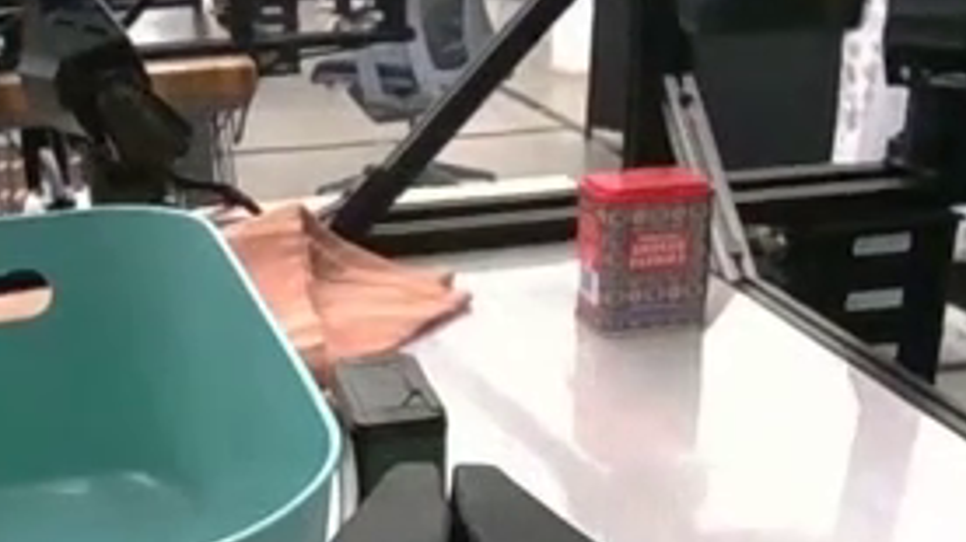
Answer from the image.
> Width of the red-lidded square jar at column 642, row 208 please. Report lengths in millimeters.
72
